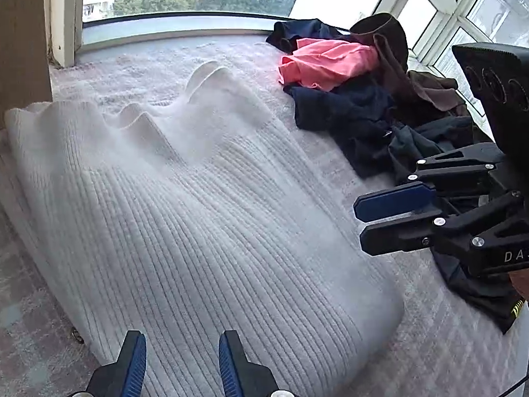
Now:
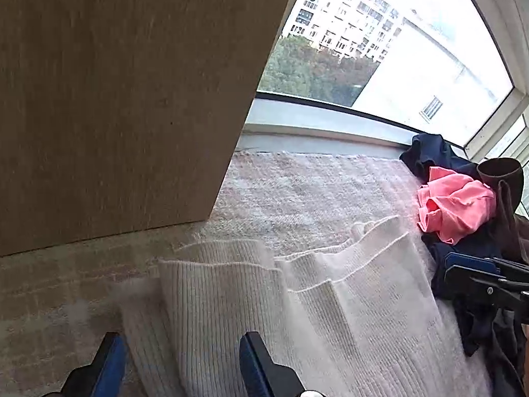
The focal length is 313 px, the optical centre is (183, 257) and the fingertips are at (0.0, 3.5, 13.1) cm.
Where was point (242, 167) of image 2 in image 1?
[85, 73]
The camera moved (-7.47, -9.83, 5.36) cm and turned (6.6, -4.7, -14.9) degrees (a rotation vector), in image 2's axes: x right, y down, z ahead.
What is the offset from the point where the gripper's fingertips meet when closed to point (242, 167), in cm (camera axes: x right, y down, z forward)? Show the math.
In image 1: (85, 73)
Lens distortion: too large to triangulate
Depth by eye ≈ 23.5 cm
Right of the camera ≈ 4.7 cm
Down from the camera ≈ -7.0 cm
From the fingertips = (right, down, depth) - fingertips = (4.7, -7.0, 23.5) - (0.0, 3.5, 13.1) = (4.7, -10.5, 10.4) cm
If I closed now, would that point be between the fingertips? no
